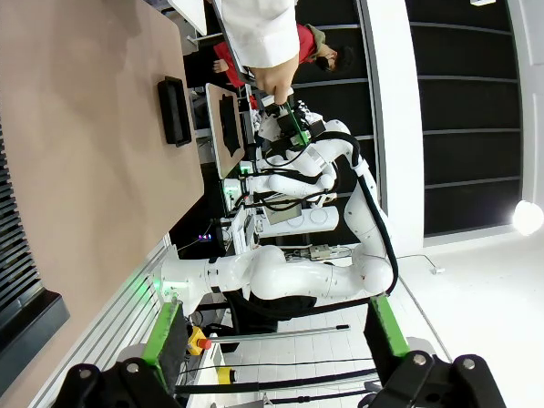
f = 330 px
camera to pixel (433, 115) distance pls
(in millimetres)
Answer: 4470
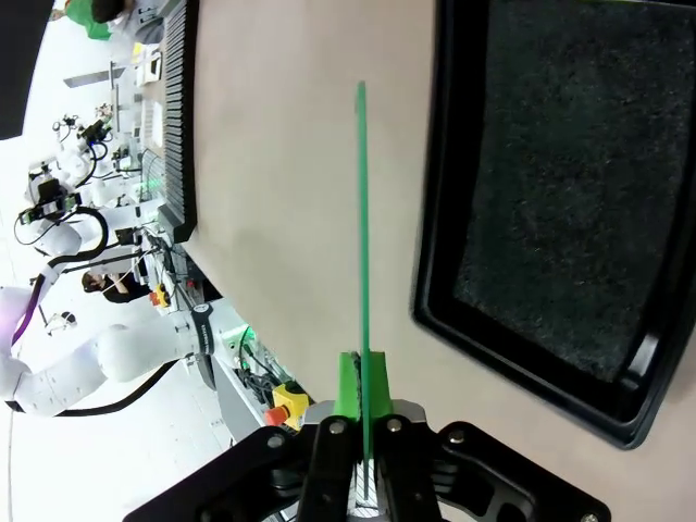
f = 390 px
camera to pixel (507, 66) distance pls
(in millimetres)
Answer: 150
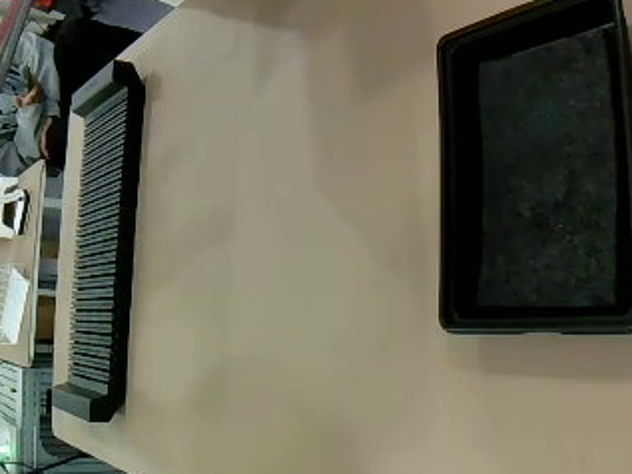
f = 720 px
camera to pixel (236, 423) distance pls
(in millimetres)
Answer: 659
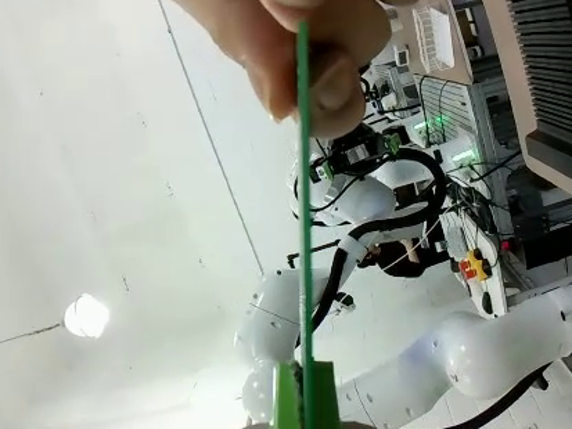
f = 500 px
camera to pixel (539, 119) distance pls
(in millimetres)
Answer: 643
